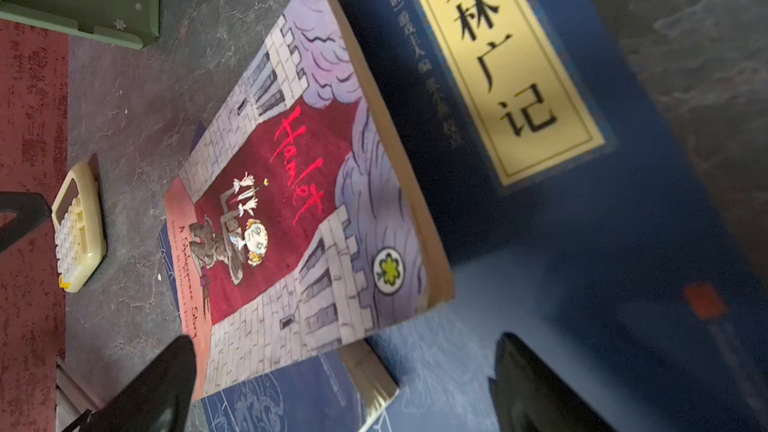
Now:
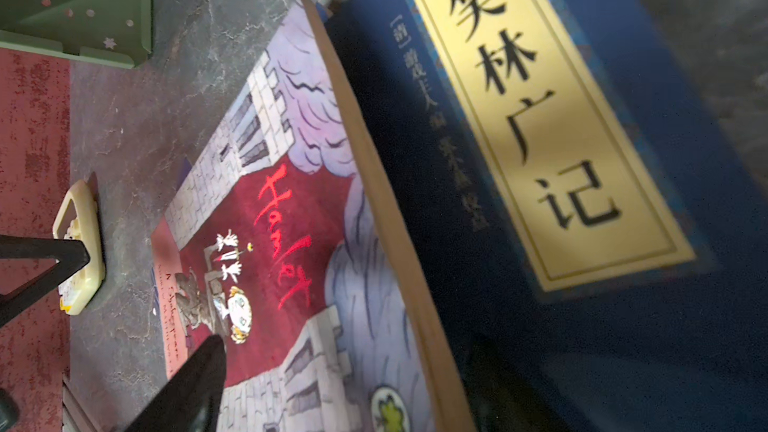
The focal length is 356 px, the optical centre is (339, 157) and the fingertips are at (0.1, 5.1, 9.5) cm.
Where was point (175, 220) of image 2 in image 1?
[190, 176]
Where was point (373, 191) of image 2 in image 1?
[375, 108]
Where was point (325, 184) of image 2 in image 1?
[335, 113]
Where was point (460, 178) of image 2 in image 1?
[442, 109]
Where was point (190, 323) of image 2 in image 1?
[205, 264]
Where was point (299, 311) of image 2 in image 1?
[312, 220]
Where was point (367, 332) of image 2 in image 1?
[370, 215]
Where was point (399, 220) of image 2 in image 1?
[393, 128]
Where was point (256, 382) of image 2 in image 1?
[272, 290]
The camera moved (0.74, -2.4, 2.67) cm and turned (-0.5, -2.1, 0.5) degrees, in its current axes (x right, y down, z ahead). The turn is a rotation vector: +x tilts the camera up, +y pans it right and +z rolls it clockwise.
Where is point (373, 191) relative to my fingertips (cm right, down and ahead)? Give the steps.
Same point in image 1: (375, 108)
Lens distortion: small
Corrected for the turn = (375, 108) rotated by (0.5, 2.1, -0.5) degrees = (388, 104)
Shift in y = 104 - 191 = -87 px
Pixels from centre = 104 - 157 = -53 px
Depth = (focal length * move down - pixels from centre * move ahead) / shift = (356 * (-2.4) - (-53) * 2.67) / (-87) = (-854.4 - (-141.51)) / (-87) = -712.89 / (-87) = 8.2 cm
Right of the camera = (x - centre x) * depth / focal length = (373 - 339) * 8.2 / 356 = 0.8 cm
Down from the camera = (y - centre y) * depth / focal length = (191 - 157) * 8.2 / 356 = 0.8 cm
Offset = (right, down, depth) - fingertips = (0.8, 0.8, 8.2) - (0.1, 5.1, 9.5) = (0.7, -4.3, -1.3) cm
Between the fingers? no
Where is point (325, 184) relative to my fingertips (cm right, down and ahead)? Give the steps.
Same point in image 1: (335, 113)
Lens distortion: small
Corrected for the turn = (335, 113) rotated by (0.5, 2.1, -0.5) degrees = (348, 110)
Shift in y = 110 - 184 = -74 px
Pixels from centre = 110 - 157 = -47 px
Depth = (focal length * move down - pixels from centre * move ahead) / shift = (356 * (-2.4) - (-47) * 2.67) / (-74) = (-854.4 - (-125.49)) / (-74) = -728.91 / (-74) = 9.9 cm
Right of the camera = (x - centre x) * depth / focal length = (325 - 339) * 9.9 / 356 = -0.4 cm
Down from the camera = (y - centre y) * depth / focal length = (184 - 157) * 9.9 / 356 = 0.8 cm
Offset = (right, down, depth) - fingertips = (-0.4, 0.8, 9.9) - (0.1, 5.1, 9.5) = (-0.5, -4.3, 0.4) cm
Between the fingers? no
